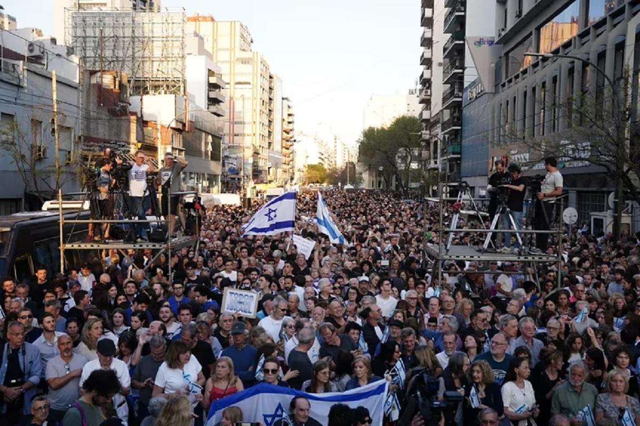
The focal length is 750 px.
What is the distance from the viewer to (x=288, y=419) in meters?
6.04

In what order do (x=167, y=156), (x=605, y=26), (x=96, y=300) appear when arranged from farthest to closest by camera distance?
1. (x=605, y=26)
2. (x=167, y=156)
3. (x=96, y=300)

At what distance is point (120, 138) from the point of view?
48344 mm

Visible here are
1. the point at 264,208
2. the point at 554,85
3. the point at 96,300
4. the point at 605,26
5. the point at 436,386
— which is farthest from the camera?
the point at 554,85

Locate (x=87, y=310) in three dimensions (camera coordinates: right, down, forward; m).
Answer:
(-2.79, 1.17, 8.98)

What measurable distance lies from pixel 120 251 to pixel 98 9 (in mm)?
53210

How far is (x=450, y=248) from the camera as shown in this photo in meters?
12.9

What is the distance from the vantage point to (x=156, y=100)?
58.4m

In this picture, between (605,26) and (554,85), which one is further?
(554,85)

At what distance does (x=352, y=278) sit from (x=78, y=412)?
7013 millimetres

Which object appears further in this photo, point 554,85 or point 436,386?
point 554,85

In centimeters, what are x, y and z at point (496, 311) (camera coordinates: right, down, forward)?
(221, 123, 938)

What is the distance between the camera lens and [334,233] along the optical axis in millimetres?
15766

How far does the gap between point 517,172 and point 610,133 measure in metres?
10.5

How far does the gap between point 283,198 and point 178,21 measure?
50273 millimetres

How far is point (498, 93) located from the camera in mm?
47625

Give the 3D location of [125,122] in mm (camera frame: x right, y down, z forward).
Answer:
(-12624, -5854, 48469)

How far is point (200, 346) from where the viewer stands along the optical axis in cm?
730

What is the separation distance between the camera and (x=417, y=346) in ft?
24.5

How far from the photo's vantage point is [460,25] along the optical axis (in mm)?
66938

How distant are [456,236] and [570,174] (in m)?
15.3

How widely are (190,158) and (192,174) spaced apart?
9.47ft

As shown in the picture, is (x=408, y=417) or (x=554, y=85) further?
(x=554, y=85)
